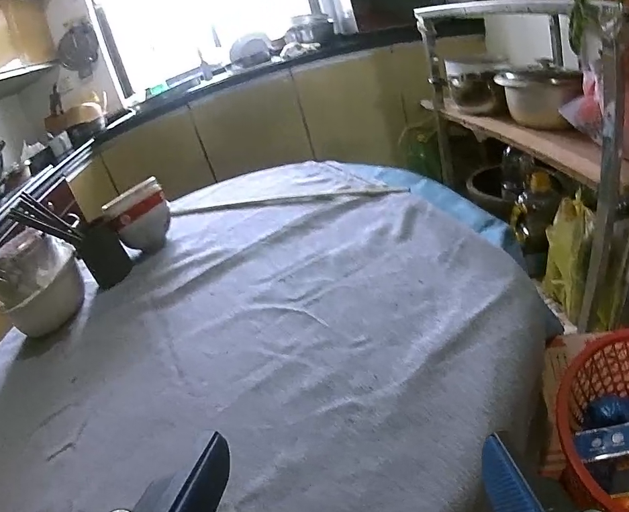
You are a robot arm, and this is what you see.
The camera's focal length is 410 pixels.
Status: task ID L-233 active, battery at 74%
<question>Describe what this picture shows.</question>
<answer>A kitchen with a large cloth-covered table holding bowls and a dark holder of sticks, with cabinets and a window behind it and a shelf of pots to the right.</answer>
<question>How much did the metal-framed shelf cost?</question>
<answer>The photo can't show that.</answer>
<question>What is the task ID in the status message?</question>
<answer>The task ID is L-233.</answer>
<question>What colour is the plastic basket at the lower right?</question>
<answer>The plastic basket is red-orange.</answer>
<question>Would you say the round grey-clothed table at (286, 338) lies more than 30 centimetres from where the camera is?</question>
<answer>yes</answer>
